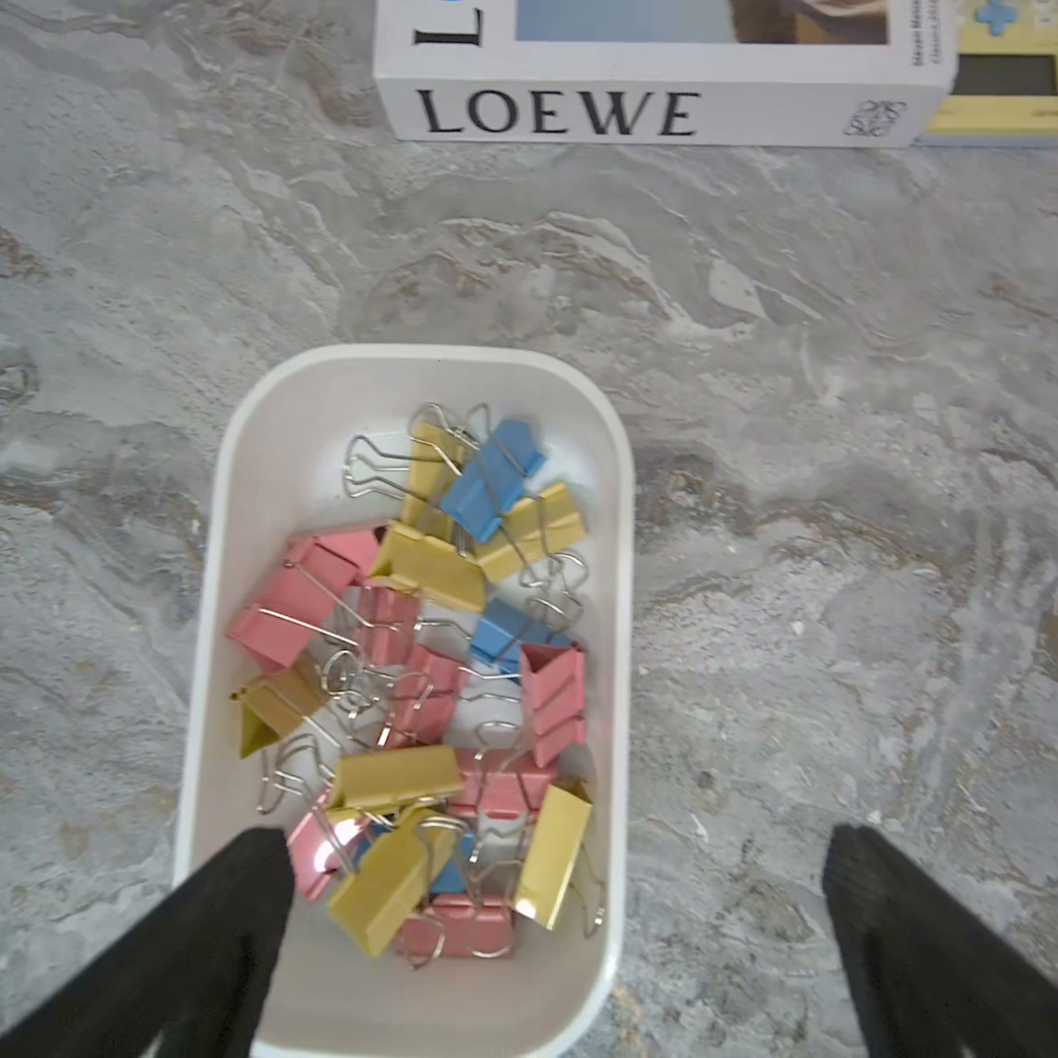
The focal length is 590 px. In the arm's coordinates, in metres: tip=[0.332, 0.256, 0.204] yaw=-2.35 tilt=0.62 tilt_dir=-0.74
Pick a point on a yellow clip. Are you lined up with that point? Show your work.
Yellow clip: at (500, 560)
Spot straight below the gripper: (578, 709)
Error right in the image ≈ -0.036 m
Error up in the image ≈ 0.062 m
Image right, in the arm's axes = (cos(yaw), sin(yaw)) = (cos(-2.35), sin(-2.35)) = (-0.703, -0.711)
Image up, in the arm's axes = (-sin(yaw), cos(yaw)) = (0.711, -0.703)
Move = error right × image right + error up × image up = -0.036 × (-0.703, -0.711) + 0.062 × (0.711, -0.703) = (0.069, -0.018) m
Target = tip + move = (0.332, 0.256) + (0.069, -0.018) = (0.401, 0.238) m
Distance to move = √(0.069² + (-0.018)²) = 0.071 m
Lined up (within 0.02 m)? 0.071 ≥ 0.02, so no
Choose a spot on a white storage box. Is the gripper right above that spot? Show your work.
White storage box: at (346, 1004)
Spot straight below the gripper: (578, 709)
Error right in the image ≈ -0.090 m
Error up in the image ≈ -0.101 m
Image right, in the arm's axes = (cos(yaw), sin(yaw)) = (cos(-2.35), sin(-2.35)) = (-0.703, -0.711)
Image up, in the arm's axes = (-sin(yaw), cos(yaw)) = (0.711, -0.703)
Move = error right × image right + error up × image up = -0.090 × (-0.703, -0.711) + (-0.101) × (0.711, -0.703) = (-0.009, 0.135) m
Target = tip + move = (0.332, 0.256) + (-0.009, 0.135) = (0.323, 0.391) m
Distance to move = √((-0.009)² + 0.135²) = 0.135 m
Lined up (within 0.02 m)? 0.135 ≥ 0.02, so no
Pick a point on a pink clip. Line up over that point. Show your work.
Pink clip: at (476, 927)
Spot straight below the gripper: (578, 709)
Error right in the image ≈ -0.043 m
Error up in the image ≈ -0.083 m
Image right, in the arm's axes = (cos(yaw), sin(yaw)) = (cos(-2.35), sin(-2.35)) = (-0.703, -0.711)
Image up, in the arm's axes = (-sin(yaw), cos(yaw)) = (0.711, -0.703)
Move = error right × image right + error up × image up = -0.043 × (-0.703, -0.711) + (-0.083) × (0.711, -0.703) = (-0.029, 0.089) m
Target = tip + move = (0.332, 0.256) + (-0.029, 0.089) = (0.303, 0.345) m
Distance to move = √((-0.029)² + 0.089²) = 0.094 m
Lined up before the move (within 0.02 m)? 0.094 ≥ 0.02, so no
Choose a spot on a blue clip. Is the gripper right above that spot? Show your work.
Blue clip: at (488, 490)
Spot straight below the gripper: (578, 709)
Error right in the image ≈ -0.043 m
Error up in the image ≈ 0.093 m
Image right, in the arm's axes = (cos(yaw), sin(yaw)) = (cos(-2.35), sin(-2.35)) = (-0.703, -0.711)
Image up, in the arm's axes = (-sin(yaw), cos(yaw)) = (0.711, -0.703)
Move = error right × image right + error up × image up = -0.043 × (-0.703, -0.711) + 0.093 × (0.711, -0.703) = (0.096, -0.035) m
Target = tip + move = (0.332, 0.256) + (0.096, -0.035) = (0.428, 0.221) m
Distance to move = √(0.096² + (-0.035)²) = 0.102 m
Lined up (within 0.02 m)? 0.102 ≥ 0.02, so no
